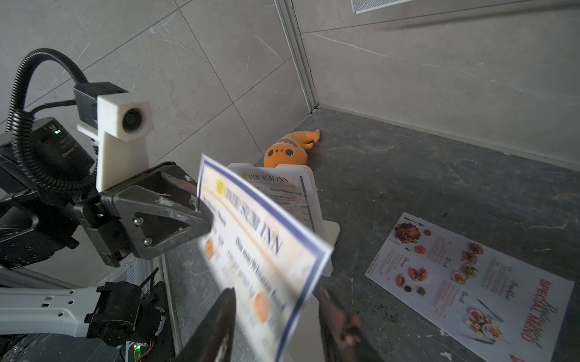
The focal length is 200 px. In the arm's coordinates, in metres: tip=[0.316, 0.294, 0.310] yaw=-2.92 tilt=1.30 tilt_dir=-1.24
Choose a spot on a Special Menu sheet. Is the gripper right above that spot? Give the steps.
Special Menu sheet: pixel (492, 299)
Spot straight below the gripper: (286, 302)
Error right in the picture ≈ 0.193 m
Error up in the picture ≈ 0.064 m
Picture right, in the arm's axes = (cos(yaw), sin(yaw)) = (cos(-2.92), sin(-2.92)) = (-0.976, -0.220)
Picture up, in the arm's axes = (-sin(yaw), cos(yaw)) = (0.220, -0.976)
Move = error right × picture right + error up × picture up = 0.193 × (-0.976, -0.220) + 0.064 × (0.220, -0.976) = (-0.174, -0.105) m
New position = tip + move = (0.316, 0.294) + (-0.174, -0.105) = (0.142, 0.189) m
Distance to move = √((-0.174)² + (-0.105)²) = 0.203 m
Lined up (within 0.02 m)? 0.203 ≥ 0.02, so no
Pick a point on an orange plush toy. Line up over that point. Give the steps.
Orange plush toy: pixel (287, 152)
Spot straight below the gripper: (286, 302)
Error right in the picture ≈ -0.064 m
Error up in the picture ≈ 0.395 m
Picture right, in the arm's axes = (cos(yaw), sin(yaw)) = (cos(-2.92), sin(-2.92)) = (-0.976, -0.220)
Picture up, in the arm's axes = (-sin(yaw), cos(yaw)) = (0.220, -0.976)
Move = error right × picture right + error up × picture up = -0.064 × (-0.976, -0.220) + 0.395 × (0.220, -0.976) = (0.149, -0.371) m
New position = tip + move = (0.316, 0.294) + (0.149, -0.371) = (0.465, -0.077) m
Distance to move = √(0.149² + (-0.371)²) = 0.400 m
Lined up before moving (within 0.02 m)? 0.400 ≥ 0.02, so no
